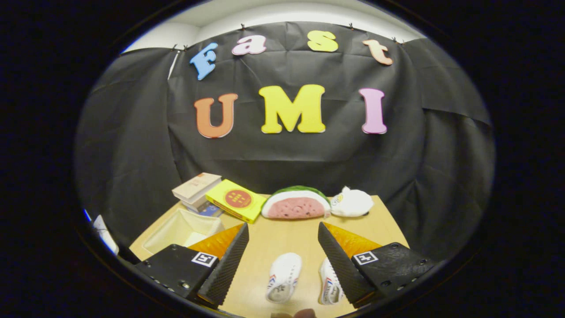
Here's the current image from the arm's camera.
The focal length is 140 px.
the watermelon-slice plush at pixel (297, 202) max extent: 0.264 m
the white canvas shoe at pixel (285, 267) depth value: 0.288 m
